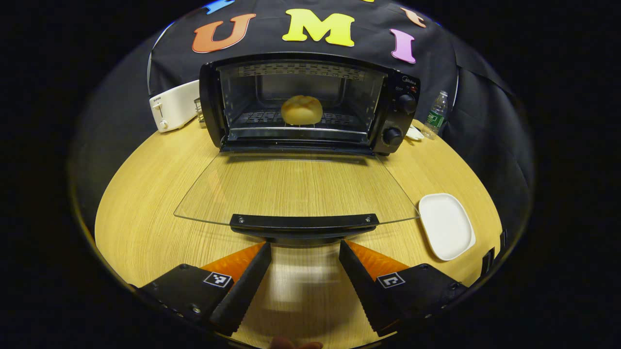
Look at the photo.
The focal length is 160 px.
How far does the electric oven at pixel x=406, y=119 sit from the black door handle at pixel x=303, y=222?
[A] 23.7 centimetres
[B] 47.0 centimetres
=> A
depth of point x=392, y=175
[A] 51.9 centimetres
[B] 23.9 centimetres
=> B
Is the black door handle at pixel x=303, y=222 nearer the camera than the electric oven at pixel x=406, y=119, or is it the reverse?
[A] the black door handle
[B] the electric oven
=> A
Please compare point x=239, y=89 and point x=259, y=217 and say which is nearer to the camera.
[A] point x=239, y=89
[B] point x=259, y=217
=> B
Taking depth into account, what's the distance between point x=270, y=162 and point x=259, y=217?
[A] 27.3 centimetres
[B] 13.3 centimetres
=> B
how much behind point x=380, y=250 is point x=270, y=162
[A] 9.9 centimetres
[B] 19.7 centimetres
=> A
